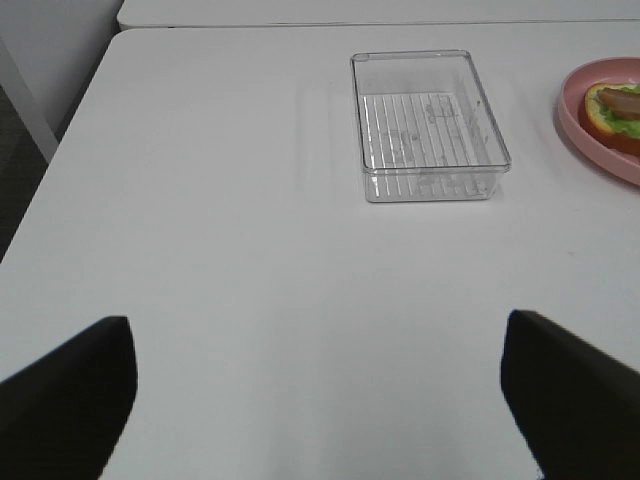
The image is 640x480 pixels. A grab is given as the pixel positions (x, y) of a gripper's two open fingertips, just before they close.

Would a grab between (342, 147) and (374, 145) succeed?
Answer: Yes

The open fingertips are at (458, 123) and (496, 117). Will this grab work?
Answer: Yes

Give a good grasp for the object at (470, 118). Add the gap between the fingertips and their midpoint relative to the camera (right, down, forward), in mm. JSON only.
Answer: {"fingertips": [[345, 134], [369, 134]], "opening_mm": 25, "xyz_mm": [42, -89, 524]}

